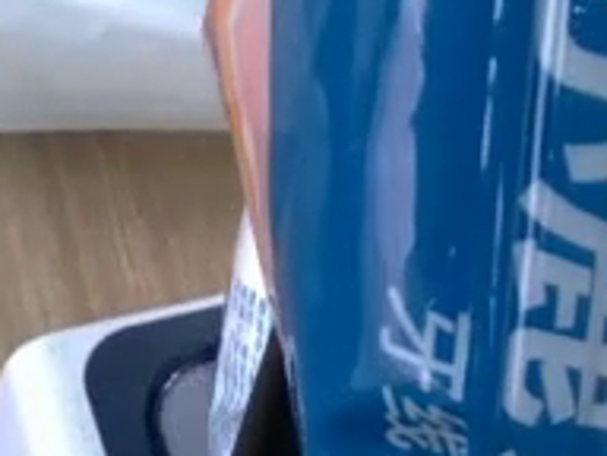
Q1. Checking: how far is the packet at (551,254) from my camera right now in m? No need to be exact. Just the number.
A1. 0.05

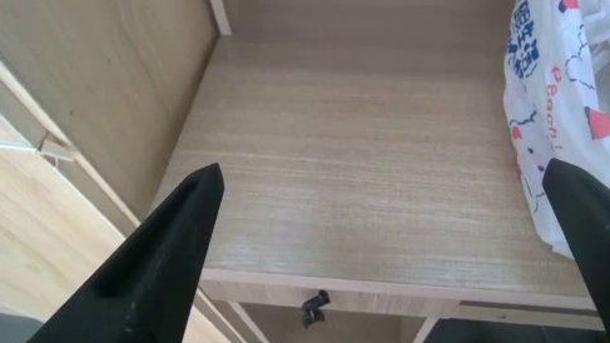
Q2. Checking: how far is the surface at (293,321) from my camera right now in m? No need to be exact. Just the number.
A2. 0.90

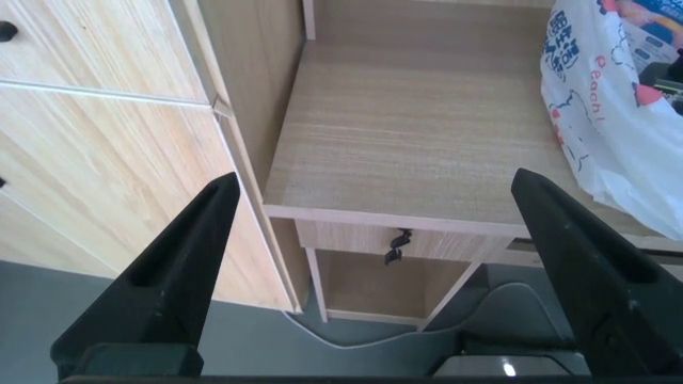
Q3. Checking: how far is the bag at (608,128) from my camera right now in m? No need to be exact. Just the number.
A3. 0.38

